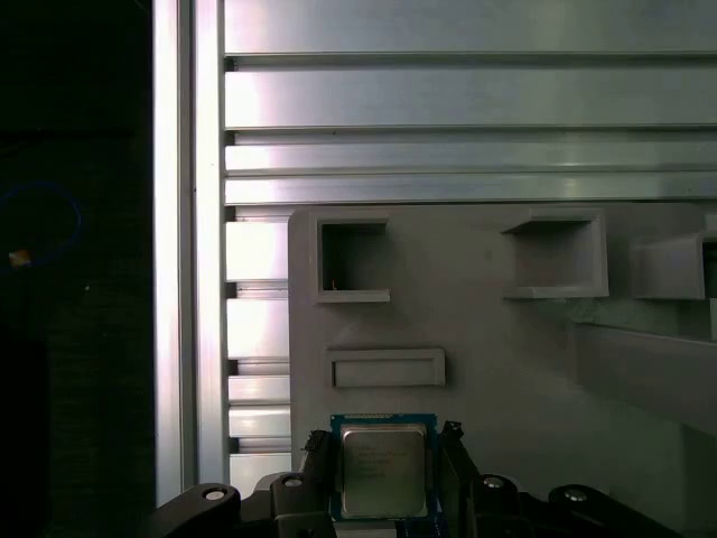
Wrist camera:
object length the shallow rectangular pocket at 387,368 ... 5.5 cm.
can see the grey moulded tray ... Y.
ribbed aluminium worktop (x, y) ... 448,91
